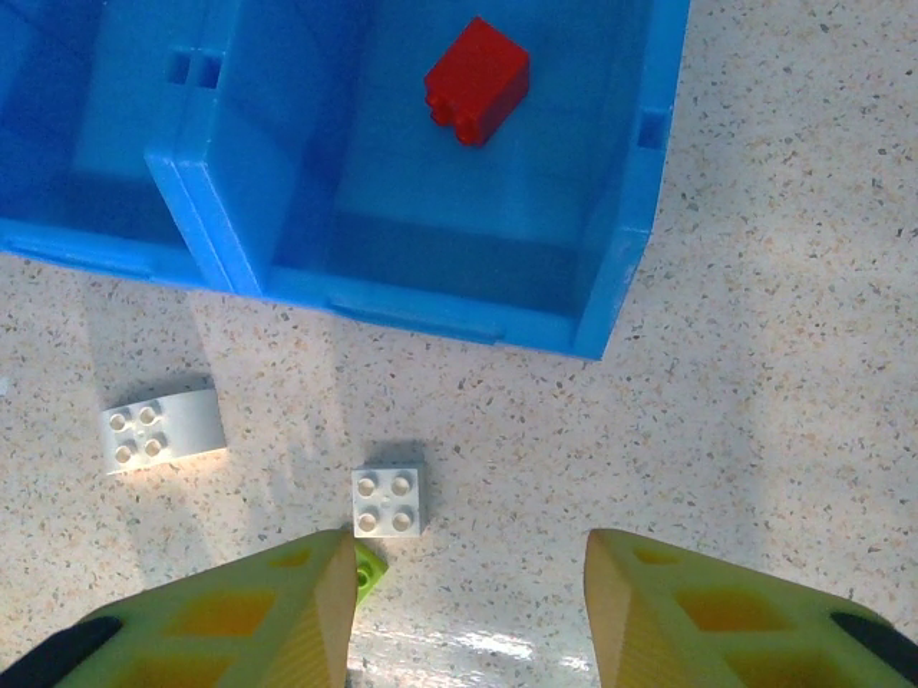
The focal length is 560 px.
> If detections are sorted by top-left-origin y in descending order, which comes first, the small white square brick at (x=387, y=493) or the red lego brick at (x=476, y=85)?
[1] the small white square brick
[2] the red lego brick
1
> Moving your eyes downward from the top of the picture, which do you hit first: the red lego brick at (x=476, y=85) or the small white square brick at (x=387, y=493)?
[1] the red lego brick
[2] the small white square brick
1
